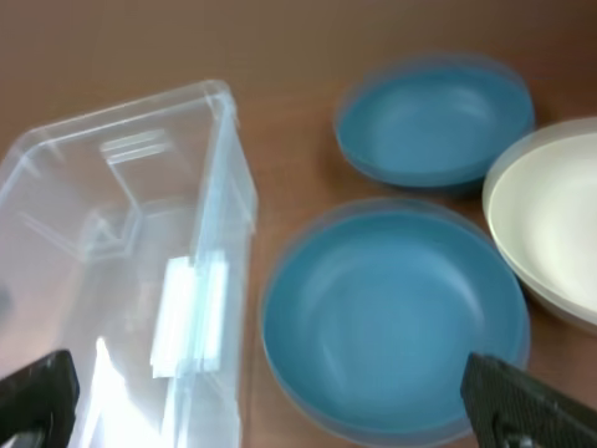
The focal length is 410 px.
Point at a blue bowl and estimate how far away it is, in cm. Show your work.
Pixel: (396, 298)
Edges: (314, 418), (474, 226)
Apparent span = √((474 - 314)² + (418 - 226)²) = 250 px
Real span ≈ 20.0 cm
Depth = focal length × real span / apparent span = 410 × 20.0 / 250 = 32.8 cm
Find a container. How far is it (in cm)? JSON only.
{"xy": [97, 254], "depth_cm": 51.7}
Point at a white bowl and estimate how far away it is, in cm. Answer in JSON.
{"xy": [583, 188], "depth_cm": 37.4}
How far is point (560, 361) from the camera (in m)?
0.295
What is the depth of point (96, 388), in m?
0.394
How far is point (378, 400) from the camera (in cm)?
31.4
